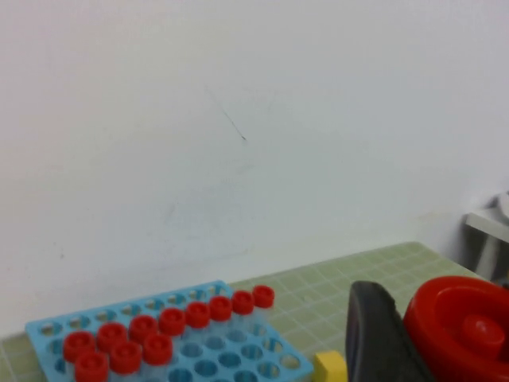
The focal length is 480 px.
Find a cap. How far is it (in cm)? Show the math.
Position in the image: (78, 342)
Edge pixels: (63, 353), (92, 335)
Apparent size = √((92 - 63)² + (353 - 335)²) = 34 px
Physical size ≈ 3.0 cm
Distance from the camera = focal length × physical size / apparent size = 480 × 3.0 / 34 = 42.4 cm
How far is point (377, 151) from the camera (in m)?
0.795
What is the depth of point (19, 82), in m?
0.449
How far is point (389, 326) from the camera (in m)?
0.090
